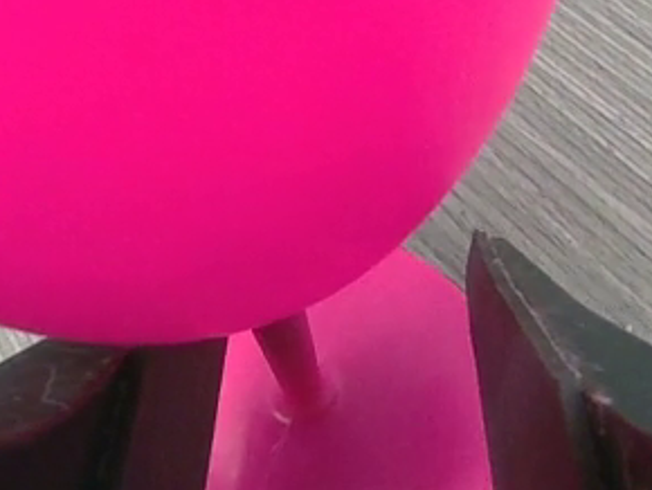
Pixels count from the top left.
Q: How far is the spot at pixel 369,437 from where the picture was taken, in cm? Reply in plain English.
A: It's roughly 16.0 cm from the lens.
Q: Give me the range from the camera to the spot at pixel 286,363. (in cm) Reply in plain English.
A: Maybe 14.4 cm.
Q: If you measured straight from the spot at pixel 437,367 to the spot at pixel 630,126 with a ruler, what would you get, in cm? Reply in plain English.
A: Somewhere around 7.5 cm.
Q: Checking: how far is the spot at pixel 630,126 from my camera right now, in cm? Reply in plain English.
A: I'd say 19.6 cm.
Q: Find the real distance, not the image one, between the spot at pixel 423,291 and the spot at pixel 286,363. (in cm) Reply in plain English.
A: ~4.1 cm
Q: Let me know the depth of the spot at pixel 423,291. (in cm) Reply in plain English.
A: Maybe 17.5 cm.
